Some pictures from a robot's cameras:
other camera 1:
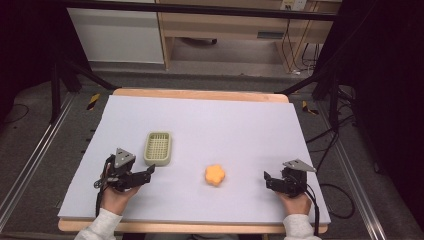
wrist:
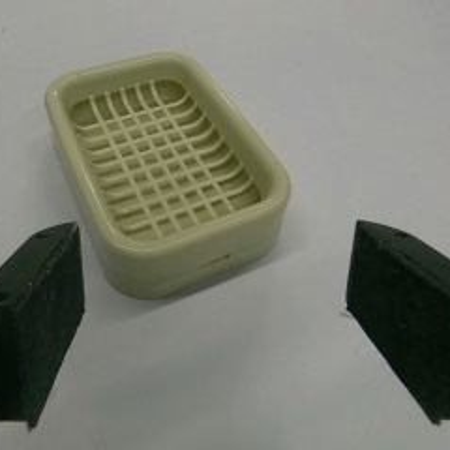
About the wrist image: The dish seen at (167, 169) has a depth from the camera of 19 cm.
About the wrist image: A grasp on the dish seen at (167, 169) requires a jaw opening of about 9 cm.
